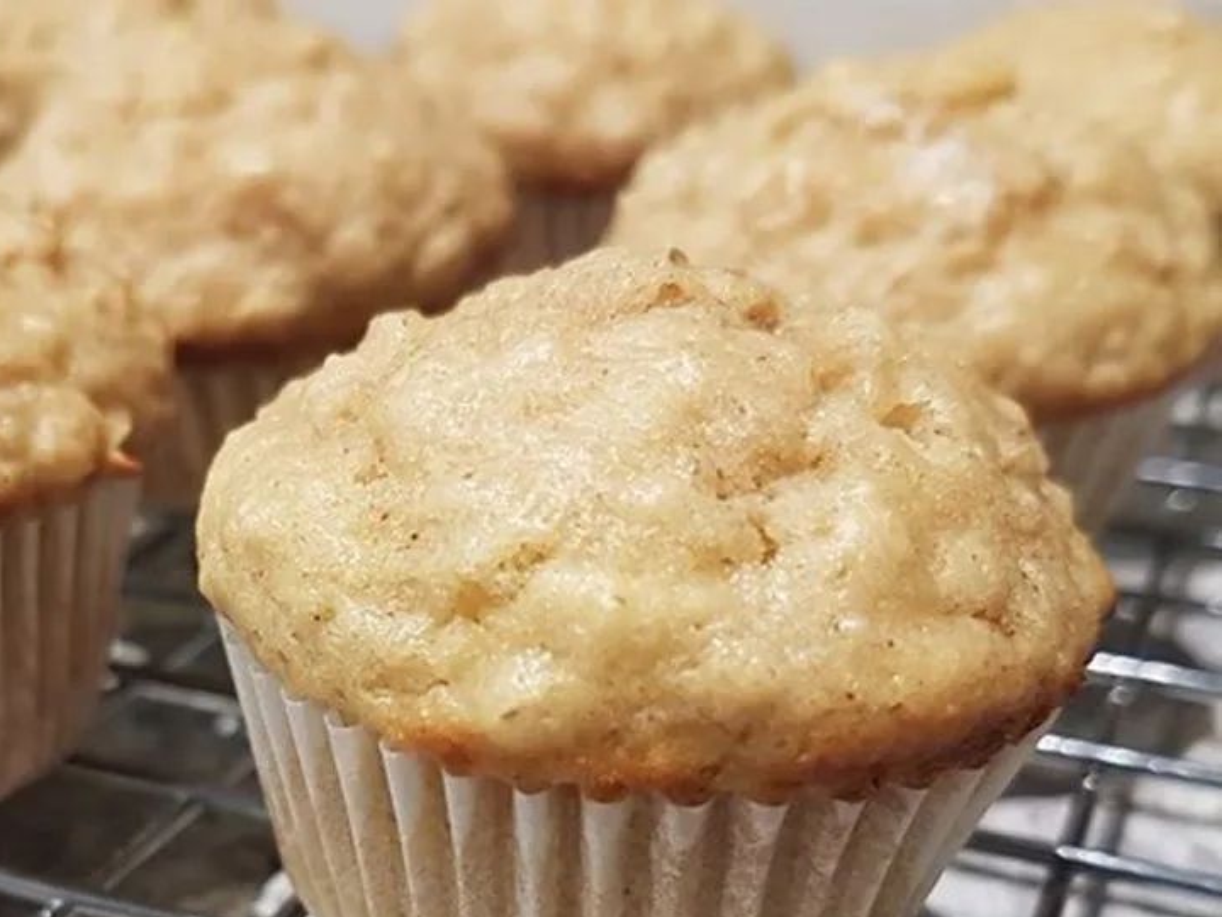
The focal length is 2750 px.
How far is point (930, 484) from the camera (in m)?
0.211
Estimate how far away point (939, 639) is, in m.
0.204
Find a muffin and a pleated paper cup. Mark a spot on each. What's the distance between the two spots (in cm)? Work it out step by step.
Muffin: pixel (633, 644), depth ≈ 19.9 cm
Pleated paper cup: pixel (591, 885), depth ≈ 21.3 cm
Gap in the image plane ≈ 1.8 cm
Depth gap = 21.3 - 19.9 = 1.4 cm
Distance = √(gap in the image plane² + depth gap²) = √(1.8² + 1.4²) = 2.3 cm
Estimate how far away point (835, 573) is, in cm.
20.3
